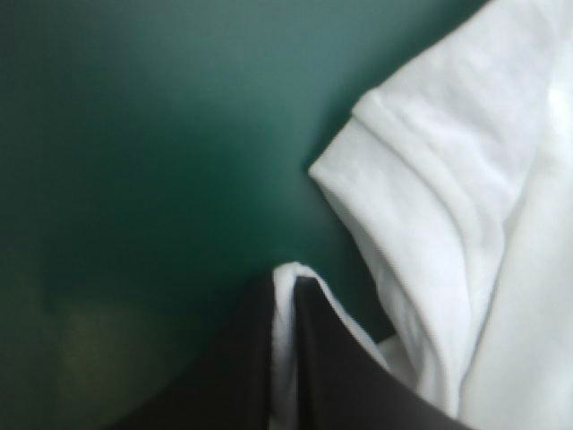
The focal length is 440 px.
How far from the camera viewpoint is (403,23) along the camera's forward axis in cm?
10.8

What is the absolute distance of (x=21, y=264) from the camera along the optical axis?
0.343 ft

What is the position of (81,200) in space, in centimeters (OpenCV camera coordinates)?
(-4.7, 0.2, 10.4)

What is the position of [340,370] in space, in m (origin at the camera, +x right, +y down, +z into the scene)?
(0.010, 0.030, 0.075)

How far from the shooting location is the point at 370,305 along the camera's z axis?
0.400ft

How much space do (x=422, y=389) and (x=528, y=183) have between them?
57 mm

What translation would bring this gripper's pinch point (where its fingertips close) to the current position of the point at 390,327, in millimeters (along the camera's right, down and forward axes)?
(29, 6, 4)

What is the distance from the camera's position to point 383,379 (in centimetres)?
7.2

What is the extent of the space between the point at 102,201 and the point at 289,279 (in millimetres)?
48

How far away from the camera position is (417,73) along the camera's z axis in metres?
0.098

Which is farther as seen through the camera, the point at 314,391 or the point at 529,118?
the point at 529,118

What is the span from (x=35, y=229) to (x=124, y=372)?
0.136 feet

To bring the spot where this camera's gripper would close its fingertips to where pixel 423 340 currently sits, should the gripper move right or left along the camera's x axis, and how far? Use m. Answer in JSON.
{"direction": "right", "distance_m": 0.031}

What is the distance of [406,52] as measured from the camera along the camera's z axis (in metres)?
0.109

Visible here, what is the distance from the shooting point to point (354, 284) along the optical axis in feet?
0.388

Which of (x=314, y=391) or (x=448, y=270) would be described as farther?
(x=448, y=270)

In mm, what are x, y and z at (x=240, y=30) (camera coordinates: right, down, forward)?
(-10, -38, 103)

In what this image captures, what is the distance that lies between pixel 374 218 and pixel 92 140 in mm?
67

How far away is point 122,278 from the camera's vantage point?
0.108 metres

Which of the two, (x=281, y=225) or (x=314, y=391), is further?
(x=281, y=225)

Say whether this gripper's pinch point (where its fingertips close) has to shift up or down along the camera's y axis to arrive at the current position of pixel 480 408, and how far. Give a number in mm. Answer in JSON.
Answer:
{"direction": "down", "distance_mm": 27}

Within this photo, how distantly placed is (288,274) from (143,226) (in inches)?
1.47

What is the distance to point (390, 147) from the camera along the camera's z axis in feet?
0.318

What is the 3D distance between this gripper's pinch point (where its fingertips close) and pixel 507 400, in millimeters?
64
